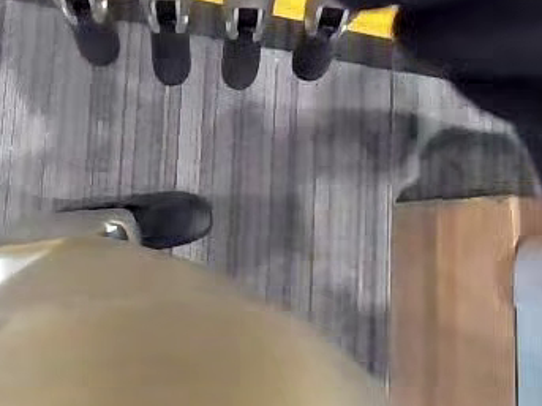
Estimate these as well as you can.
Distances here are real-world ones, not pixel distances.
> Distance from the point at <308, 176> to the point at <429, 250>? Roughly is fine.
Around 174 millimetres.
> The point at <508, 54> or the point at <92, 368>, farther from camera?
The point at <92, 368>.
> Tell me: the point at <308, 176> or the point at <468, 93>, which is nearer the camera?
The point at <468, 93>.
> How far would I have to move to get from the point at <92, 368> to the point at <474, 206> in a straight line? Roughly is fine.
Around 530 millimetres.
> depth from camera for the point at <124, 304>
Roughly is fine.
Around 171 millimetres.
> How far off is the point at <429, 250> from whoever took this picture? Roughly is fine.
Around 648 millimetres.
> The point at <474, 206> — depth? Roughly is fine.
Around 585 millimetres.
